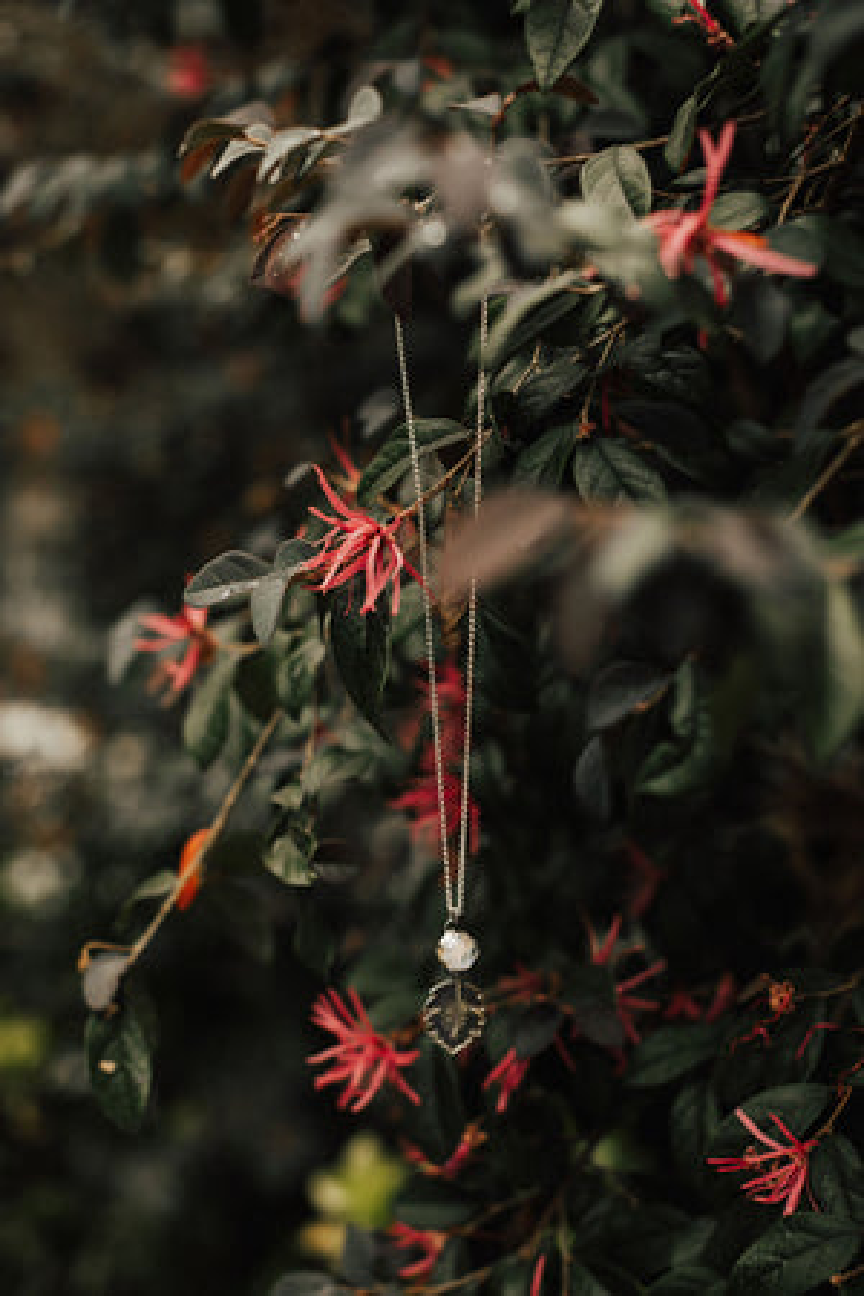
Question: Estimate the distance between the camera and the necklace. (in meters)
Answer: 0.404 m

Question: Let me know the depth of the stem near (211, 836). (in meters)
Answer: 0.465 m

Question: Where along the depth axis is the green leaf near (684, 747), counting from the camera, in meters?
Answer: 0.370 m

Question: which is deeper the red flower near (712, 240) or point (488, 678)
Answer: point (488, 678)

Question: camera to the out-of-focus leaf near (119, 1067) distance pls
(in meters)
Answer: 0.428 m

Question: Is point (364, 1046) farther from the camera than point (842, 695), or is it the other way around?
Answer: point (364, 1046)

